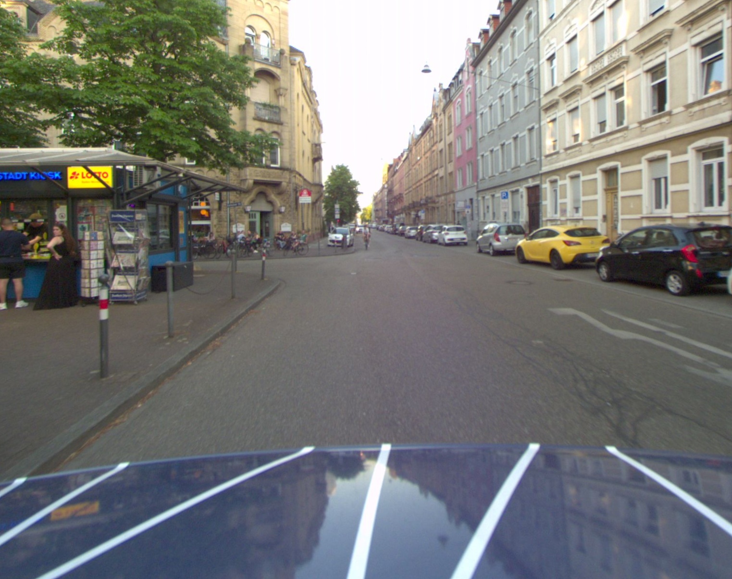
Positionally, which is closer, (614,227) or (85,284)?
(85,284)

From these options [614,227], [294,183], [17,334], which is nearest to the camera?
[17,334]

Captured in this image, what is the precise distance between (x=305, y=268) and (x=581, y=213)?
1343 cm

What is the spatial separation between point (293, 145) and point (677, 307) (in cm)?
2556

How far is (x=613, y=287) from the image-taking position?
10873 millimetres

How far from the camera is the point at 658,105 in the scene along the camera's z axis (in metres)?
15.1

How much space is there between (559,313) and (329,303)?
4682mm

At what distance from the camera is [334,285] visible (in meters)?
12.4

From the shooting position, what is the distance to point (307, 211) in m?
35.8

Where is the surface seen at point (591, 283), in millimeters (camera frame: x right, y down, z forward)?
(6130, -175, 11635)

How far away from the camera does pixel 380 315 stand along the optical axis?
8228mm

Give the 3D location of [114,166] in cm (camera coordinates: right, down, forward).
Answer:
(-445, -221, 774)

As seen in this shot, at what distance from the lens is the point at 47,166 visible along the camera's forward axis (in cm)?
791

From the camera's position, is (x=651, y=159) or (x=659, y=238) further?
(x=651, y=159)

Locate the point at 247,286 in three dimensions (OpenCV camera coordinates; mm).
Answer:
(-3148, -121, 12026)

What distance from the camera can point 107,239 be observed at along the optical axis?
840cm

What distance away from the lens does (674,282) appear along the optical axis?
343 inches

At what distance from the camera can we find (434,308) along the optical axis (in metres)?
8.72

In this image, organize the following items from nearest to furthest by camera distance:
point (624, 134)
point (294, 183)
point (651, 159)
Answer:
point (651, 159), point (624, 134), point (294, 183)

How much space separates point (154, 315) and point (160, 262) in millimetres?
2834

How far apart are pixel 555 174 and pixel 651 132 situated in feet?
25.7

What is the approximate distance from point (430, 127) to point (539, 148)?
39.0 metres

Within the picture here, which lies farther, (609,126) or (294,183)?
(294,183)
